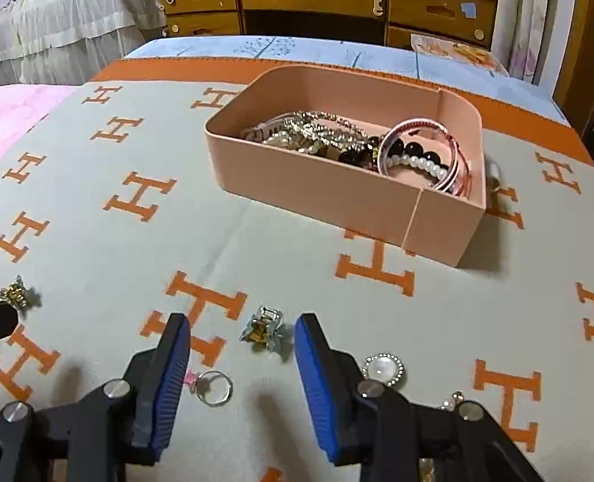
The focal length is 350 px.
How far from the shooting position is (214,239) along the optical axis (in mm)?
208

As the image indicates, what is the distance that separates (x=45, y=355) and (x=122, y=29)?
4.496 feet

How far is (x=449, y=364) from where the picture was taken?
0.156m

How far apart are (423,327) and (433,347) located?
12 millimetres

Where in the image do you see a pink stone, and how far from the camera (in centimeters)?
(213, 388), 15.0 centimeters

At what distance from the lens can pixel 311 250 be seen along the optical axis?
202 mm

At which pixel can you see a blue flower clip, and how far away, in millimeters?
(265, 332), 161 millimeters

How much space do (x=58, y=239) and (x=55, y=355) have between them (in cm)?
9.5

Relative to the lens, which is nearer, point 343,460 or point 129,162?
point 343,460

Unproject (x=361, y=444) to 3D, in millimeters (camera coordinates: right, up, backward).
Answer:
(16, -46, -68)

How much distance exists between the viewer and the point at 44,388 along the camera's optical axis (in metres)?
0.139

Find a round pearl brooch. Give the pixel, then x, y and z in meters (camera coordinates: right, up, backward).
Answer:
[383, 368], at (0.043, -0.060, -0.154)

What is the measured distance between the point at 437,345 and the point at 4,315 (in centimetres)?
21.6

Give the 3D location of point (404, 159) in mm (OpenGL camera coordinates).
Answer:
(81, 59, -243)

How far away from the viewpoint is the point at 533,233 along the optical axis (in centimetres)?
20.9

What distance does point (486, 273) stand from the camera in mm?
190

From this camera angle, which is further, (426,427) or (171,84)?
(171,84)

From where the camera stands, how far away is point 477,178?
0.184 metres

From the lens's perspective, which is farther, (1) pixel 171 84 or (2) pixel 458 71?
(2) pixel 458 71

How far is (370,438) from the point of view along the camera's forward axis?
6.9 centimetres
